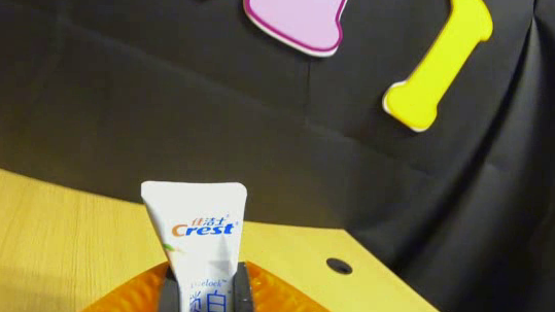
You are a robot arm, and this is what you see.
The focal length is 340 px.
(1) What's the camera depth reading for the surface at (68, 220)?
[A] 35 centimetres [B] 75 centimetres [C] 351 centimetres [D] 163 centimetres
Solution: A
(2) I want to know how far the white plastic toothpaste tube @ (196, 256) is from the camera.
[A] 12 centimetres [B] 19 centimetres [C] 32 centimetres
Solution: A
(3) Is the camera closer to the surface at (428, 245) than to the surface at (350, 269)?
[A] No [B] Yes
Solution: A
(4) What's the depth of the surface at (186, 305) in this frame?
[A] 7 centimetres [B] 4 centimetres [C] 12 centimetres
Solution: C
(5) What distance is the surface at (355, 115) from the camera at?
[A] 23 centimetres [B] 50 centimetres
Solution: B
